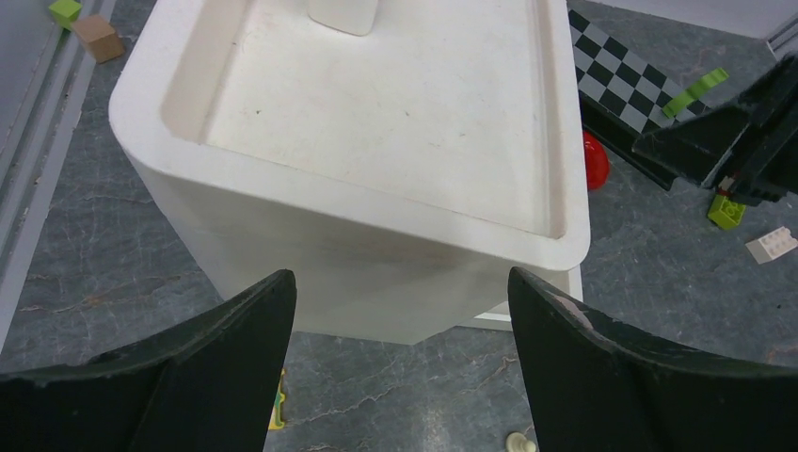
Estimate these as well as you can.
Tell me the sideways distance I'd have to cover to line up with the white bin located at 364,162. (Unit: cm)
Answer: left 1.6 centimeters
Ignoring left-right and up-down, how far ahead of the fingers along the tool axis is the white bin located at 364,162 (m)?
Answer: 0.060 meters
